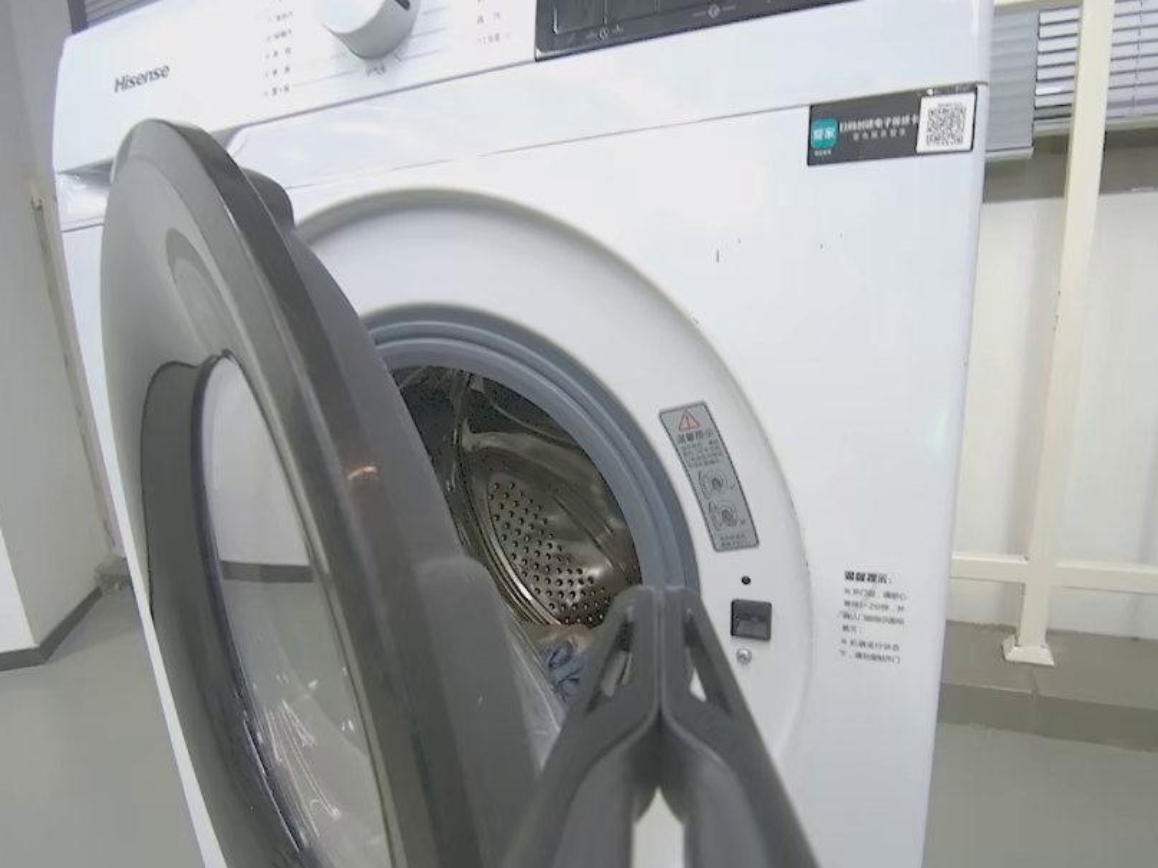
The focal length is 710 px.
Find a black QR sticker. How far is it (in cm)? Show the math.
Pixel: (891, 124)
Endpoints: (808, 131), (977, 116)
Span in pixels = sqrt((977 - 808)^2 + (131 - 116)^2) = 170 px
True span: about 6.8 cm
Depth = focal length * true span / span in pixels = 710 * 6.8 / 170 = 28.4 cm
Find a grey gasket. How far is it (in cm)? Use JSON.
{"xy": [637, 435], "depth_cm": 37.2}
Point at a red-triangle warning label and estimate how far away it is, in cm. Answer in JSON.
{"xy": [708, 477], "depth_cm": 36.2}
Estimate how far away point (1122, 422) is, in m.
0.99
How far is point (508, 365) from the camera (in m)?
0.38
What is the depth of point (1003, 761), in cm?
94.4
